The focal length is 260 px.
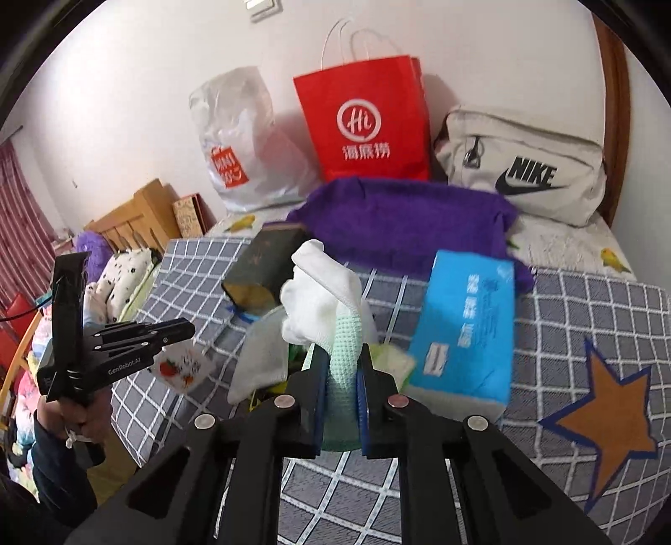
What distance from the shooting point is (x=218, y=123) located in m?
0.40

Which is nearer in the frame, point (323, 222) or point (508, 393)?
point (508, 393)

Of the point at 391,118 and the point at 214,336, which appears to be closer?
the point at 214,336

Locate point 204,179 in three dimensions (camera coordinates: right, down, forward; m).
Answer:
(-0.478, -0.371, 0.756)

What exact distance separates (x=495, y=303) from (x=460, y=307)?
0.03 meters

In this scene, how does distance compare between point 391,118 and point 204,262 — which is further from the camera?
point 204,262

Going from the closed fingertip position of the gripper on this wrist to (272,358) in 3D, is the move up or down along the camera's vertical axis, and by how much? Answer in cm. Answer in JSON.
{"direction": "down", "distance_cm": 3.3}

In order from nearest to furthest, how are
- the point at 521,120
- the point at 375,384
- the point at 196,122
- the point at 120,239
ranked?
1. the point at 375,384
2. the point at 521,120
3. the point at 196,122
4. the point at 120,239

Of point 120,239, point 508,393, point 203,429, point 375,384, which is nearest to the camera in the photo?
point 203,429

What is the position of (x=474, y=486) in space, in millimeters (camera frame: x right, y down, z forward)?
(35, 53, 45)

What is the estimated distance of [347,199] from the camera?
48.8 centimetres

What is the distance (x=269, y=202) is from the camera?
0.54 m

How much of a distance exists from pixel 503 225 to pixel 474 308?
0.19 m

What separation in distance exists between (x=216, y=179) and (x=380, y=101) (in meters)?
0.40

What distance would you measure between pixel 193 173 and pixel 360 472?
0.96 m

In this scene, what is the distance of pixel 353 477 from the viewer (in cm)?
17.3

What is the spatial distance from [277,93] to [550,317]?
2.322 feet

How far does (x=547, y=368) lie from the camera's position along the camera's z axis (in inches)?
7.44

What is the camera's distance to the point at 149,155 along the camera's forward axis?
2.397 feet

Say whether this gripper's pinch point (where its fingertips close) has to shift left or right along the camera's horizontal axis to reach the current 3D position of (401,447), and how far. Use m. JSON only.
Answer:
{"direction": "right", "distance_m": 0.017}

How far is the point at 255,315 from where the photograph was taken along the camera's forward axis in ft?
1.09

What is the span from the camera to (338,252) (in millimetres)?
354

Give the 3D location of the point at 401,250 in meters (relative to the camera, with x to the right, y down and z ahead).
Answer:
(0.073, -0.042, 0.302)

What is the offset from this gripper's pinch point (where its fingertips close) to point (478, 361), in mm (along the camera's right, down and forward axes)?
(100, 19, 36)

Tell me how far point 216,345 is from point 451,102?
0.63 meters

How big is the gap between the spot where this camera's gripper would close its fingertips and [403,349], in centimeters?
14.1

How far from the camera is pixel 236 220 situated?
22.00 inches
